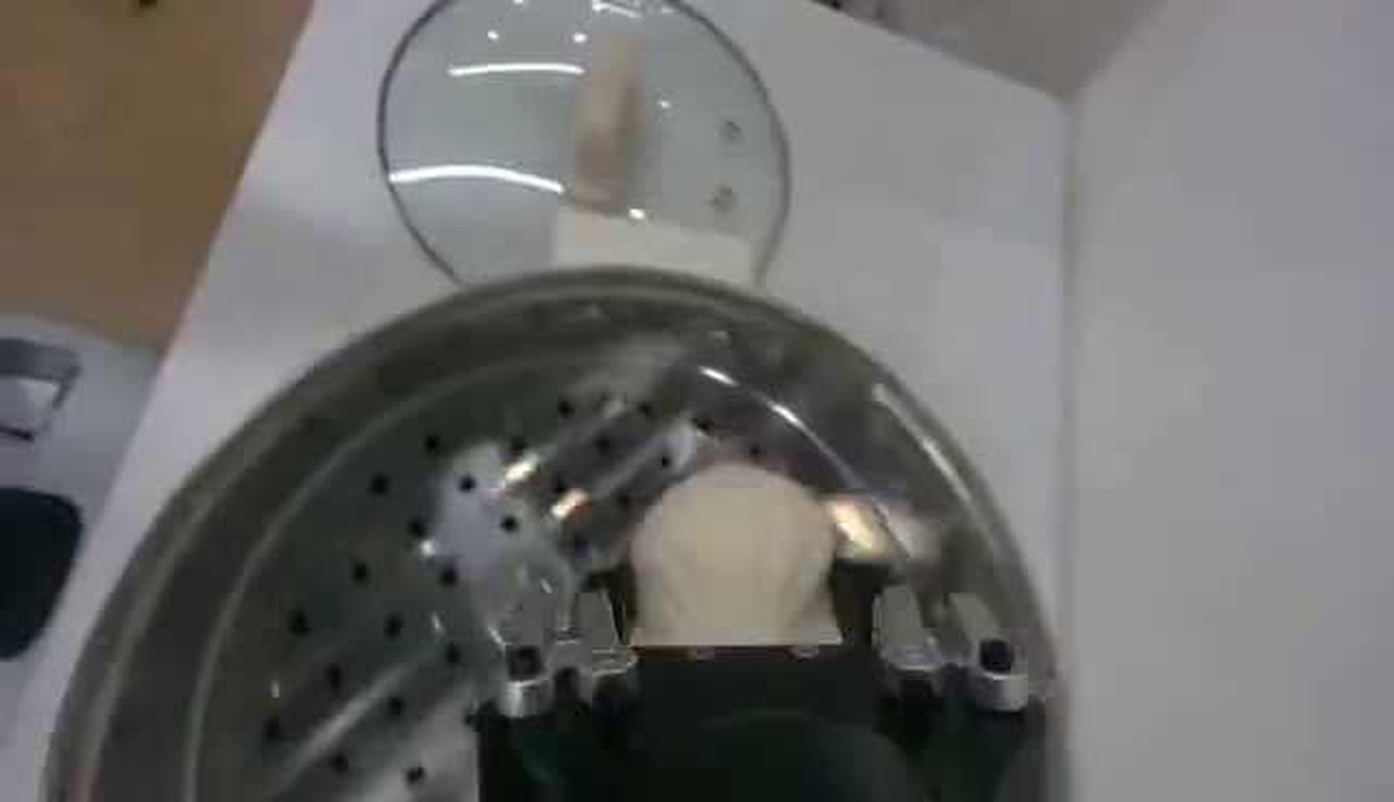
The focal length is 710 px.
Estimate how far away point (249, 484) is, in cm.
21.3
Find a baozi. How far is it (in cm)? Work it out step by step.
Location: (735, 563)
Edges: (630, 553), (833, 553)
Apparent span = 833 - 630 = 203 px
Real span: about 5.7 cm
Depth = focal length * real span / apparent span = 710 * 5.7 / 203 = 19.9 cm
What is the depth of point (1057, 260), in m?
0.587
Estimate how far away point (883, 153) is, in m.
0.573
